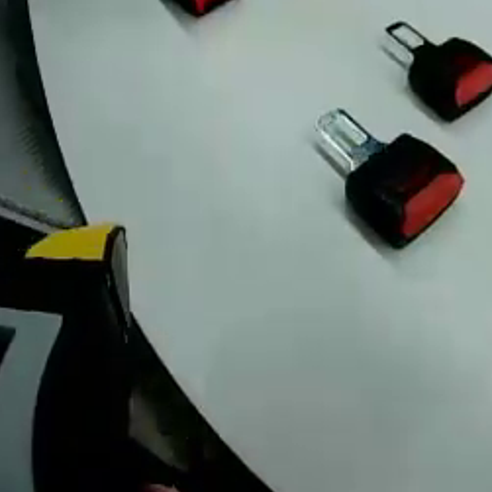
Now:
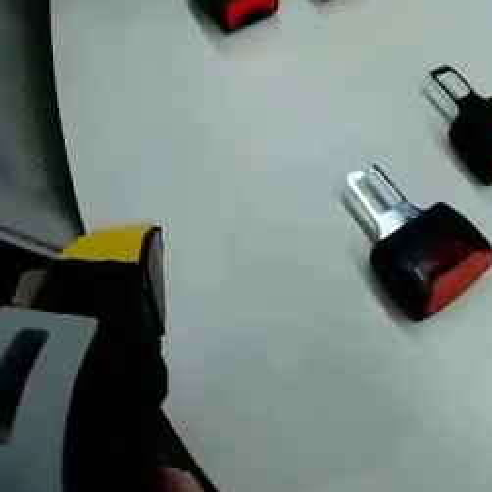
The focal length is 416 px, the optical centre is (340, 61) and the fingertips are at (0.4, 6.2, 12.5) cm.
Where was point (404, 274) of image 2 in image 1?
[378, 202]
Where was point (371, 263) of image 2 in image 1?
[346, 196]
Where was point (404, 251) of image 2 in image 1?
[377, 183]
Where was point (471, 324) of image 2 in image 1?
[447, 244]
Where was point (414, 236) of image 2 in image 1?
[383, 168]
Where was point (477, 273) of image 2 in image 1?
[448, 198]
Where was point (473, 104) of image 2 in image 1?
[427, 51]
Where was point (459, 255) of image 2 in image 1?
[428, 178]
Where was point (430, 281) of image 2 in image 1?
[402, 204]
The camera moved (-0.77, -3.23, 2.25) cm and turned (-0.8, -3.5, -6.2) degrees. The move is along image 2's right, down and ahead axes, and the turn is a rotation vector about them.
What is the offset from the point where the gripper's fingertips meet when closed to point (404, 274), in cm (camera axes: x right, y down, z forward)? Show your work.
Same point in image 1: (378, 202)
Lens distortion: too large to triangulate
Estimated depth ≈ 17.8 cm
Right of the camera ≈ 3.0 cm
Down from the camera ≈ 10.1 cm
Offset = (right, down, depth) − fingertips = (3.0, 10.1, 17.8) − (0.4, 6.2, 12.5) = (2.6, 3.9, 5.3) cm
Between the fingers? no
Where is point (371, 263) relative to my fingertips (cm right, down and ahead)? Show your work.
Same point in image 1: (346, 196)
Lens distortion: too large to triangulate
Estimated depth ≈ 19.4 cm
Right of the camera ≈ 1.6 cm
Down from the camera ≈ 10.3 cm
Offset = (right, down, depth) − fingertips = (1.6, 10.3, 19.4) − (0.4, 6.2, 12.5) = (1.2, 4.1, 6.9) cm
Between the fingers? no
